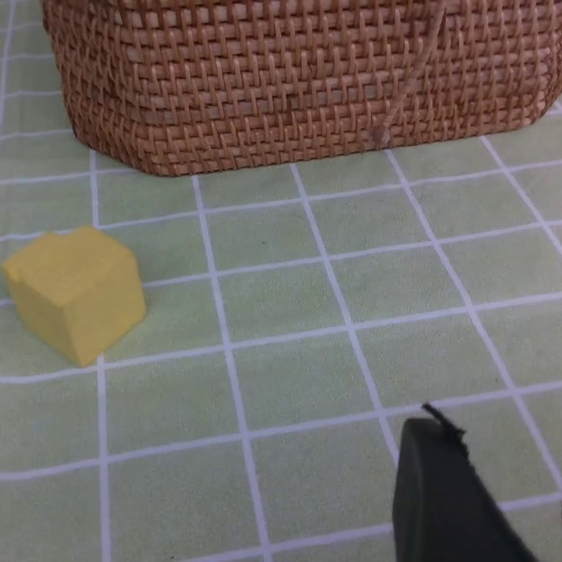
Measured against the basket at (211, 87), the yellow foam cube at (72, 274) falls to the left in the image.
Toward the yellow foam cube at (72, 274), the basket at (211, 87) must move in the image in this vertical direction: down.
